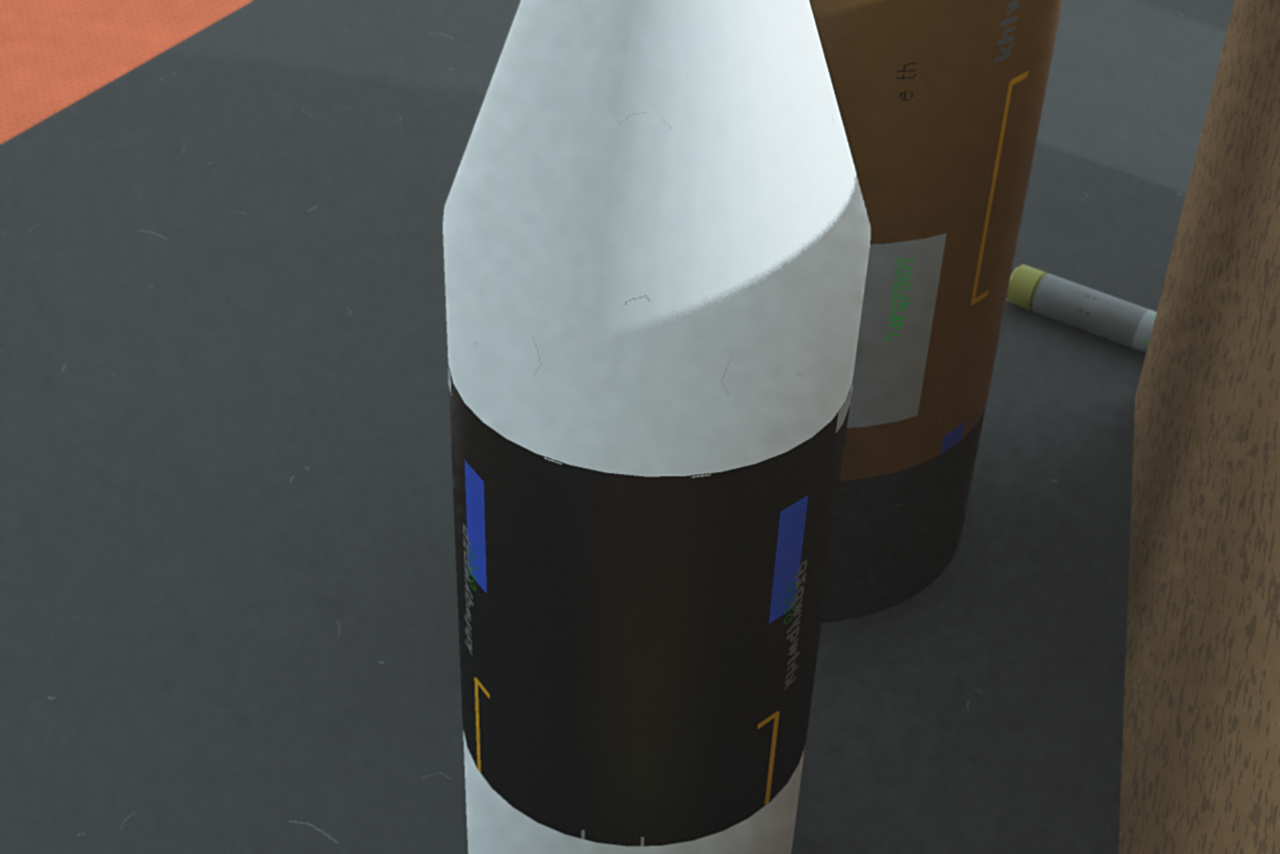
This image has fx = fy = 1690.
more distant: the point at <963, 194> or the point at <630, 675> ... the point at <963, 194>
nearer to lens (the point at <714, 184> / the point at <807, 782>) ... the point at <714, 184>
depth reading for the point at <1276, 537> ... 22.6 centimeters
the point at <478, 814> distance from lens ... 29.0 centimeters
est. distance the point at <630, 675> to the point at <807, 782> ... 10.0 centimeters
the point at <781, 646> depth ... 25.7 centimeters
